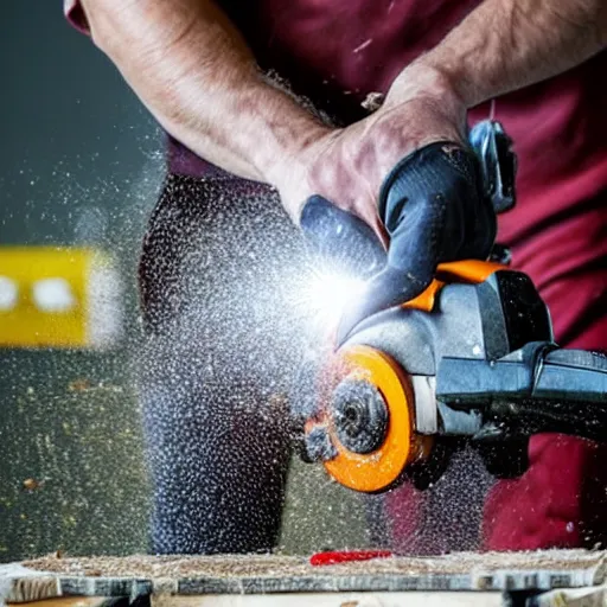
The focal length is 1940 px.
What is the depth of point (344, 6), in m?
1.84
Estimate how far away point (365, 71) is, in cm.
183.8
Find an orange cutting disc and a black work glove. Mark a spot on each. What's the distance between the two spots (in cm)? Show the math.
Orange cutting disc: pixel (396, 429), depth ≈ 169.4 cm
Black work glove: pixel (426, 225), depth ≈ 165.5 cm
Difference in the image plane ≈ 17.8 cm
Depth difference = 169.4 - 165.5 = 3.9 cm
Total distance = √(difference in the image plane² + depth difference²) = √(17.8² + 3.9²) = 18.2 cm
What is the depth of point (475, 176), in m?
1.69
